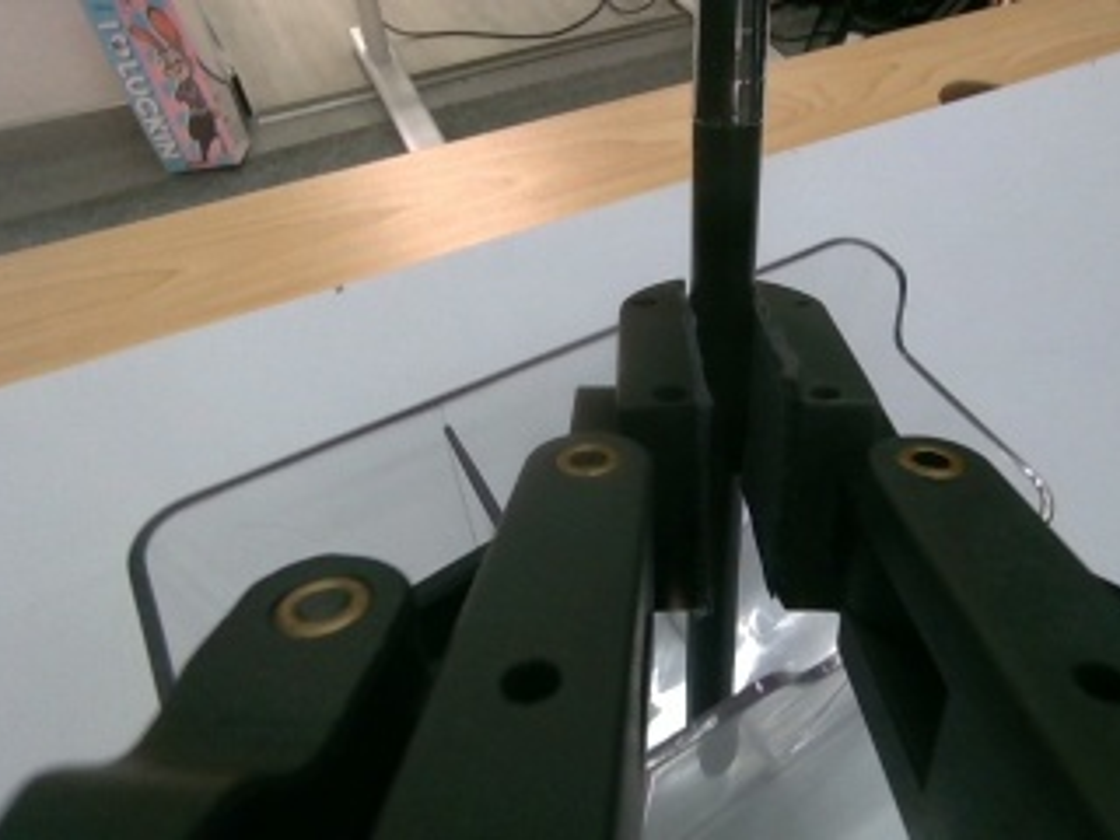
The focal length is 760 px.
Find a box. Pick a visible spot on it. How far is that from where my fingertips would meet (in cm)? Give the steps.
Where the fingertips would meet: at (705, 387), depth ≈ 10.8 cm
Box: at (155, 33), depth ≈ 116.8 cm
Ahead = object depth - fingertip depth = 116.8 - 10.8 = 106.0 cm
Right of the fingertips ≈ -80.6 cm
Down from the fingertips ≈ -59.6 cm
Straight-line distance = √(ahead² + right² + down²) = √(106.0² + (-80.6)² + (-59.6)²) = 145.9 cm
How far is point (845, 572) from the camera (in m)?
0.089
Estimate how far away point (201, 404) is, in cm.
23.4
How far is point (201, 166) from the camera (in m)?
1.321
